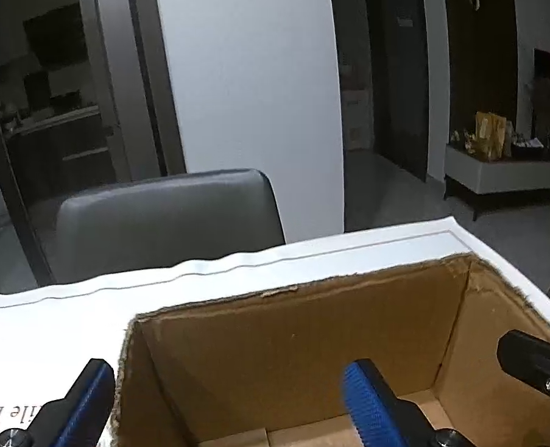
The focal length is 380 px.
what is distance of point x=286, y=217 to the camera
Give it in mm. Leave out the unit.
1462
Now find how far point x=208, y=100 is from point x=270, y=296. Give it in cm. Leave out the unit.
112.2
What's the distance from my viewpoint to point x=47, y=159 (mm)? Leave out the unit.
2824
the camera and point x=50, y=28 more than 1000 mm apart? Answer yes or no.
Yes
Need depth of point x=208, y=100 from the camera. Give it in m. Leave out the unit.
1.213
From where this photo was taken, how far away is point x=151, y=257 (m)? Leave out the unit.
0.552
